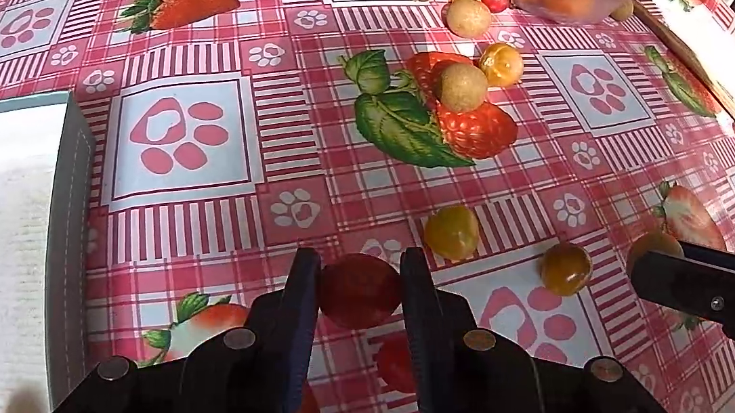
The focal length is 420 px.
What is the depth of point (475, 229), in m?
0.156
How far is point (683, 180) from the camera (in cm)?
20.8
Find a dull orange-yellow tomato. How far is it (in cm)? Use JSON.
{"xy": [565, 265], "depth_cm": 15.1}
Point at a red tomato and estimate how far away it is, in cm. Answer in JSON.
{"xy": [358, 287], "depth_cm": 11.1}
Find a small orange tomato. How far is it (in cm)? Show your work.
Location: (500, 61)
Edges: (491, 45), (513, 84)
Size in pixels = √((513 - 491)² + (84 - 45)²) = 45 px
Physical size ≈ 2.4 cm
Distance = focal length × physical size / size in pixels = 420 × 2.4 / 45 = 22.4 cm
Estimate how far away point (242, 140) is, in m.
0.186
